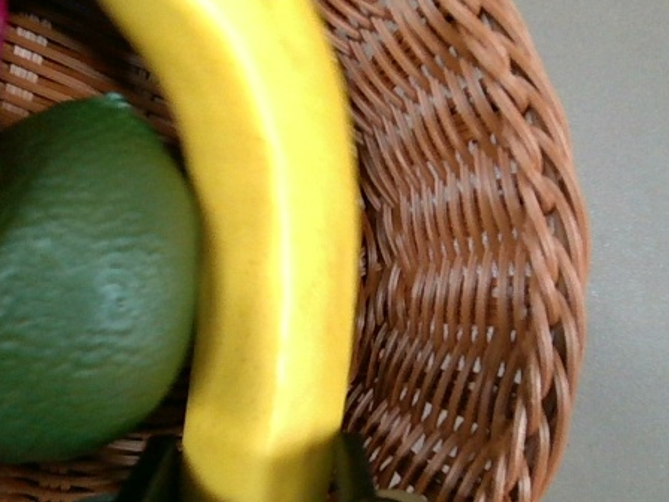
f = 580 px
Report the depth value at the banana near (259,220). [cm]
About 12.9cm.
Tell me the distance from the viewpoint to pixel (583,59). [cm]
About 21.2cm.
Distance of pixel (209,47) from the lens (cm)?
About 12.3cm.
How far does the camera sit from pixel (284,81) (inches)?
About 5.0in.
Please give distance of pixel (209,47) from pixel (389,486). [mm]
About 122mm.
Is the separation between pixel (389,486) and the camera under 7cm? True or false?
False.
